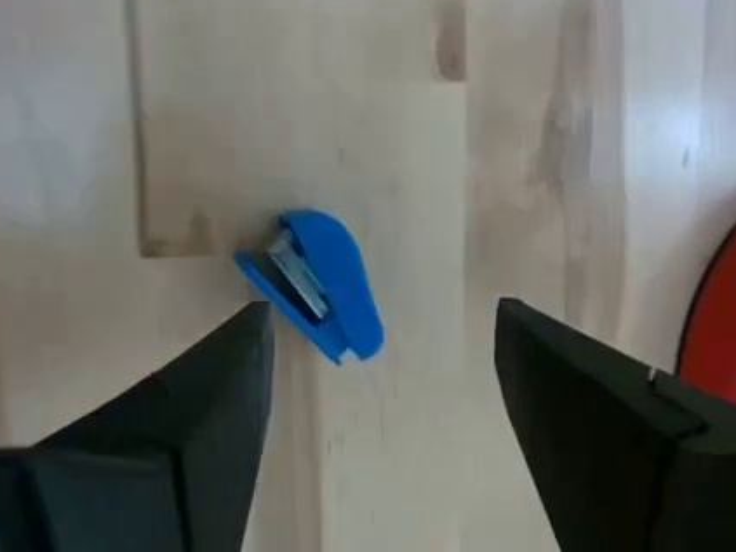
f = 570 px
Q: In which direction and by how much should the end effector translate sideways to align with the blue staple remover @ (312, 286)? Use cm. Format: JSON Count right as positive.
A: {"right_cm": -1.8}
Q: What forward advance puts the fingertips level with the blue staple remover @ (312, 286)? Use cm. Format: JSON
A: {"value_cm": 2.4}
